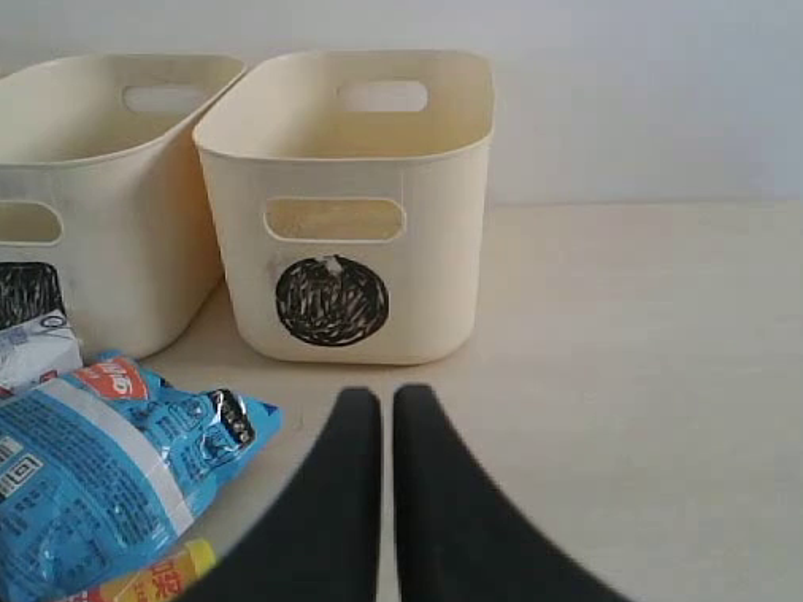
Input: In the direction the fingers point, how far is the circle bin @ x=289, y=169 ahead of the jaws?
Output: 301 mm
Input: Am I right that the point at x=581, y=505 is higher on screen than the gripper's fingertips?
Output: no
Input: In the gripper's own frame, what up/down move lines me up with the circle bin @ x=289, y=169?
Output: down: 43 mm
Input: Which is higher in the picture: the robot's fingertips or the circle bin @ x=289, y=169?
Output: the circle bin @ x=289, y=169
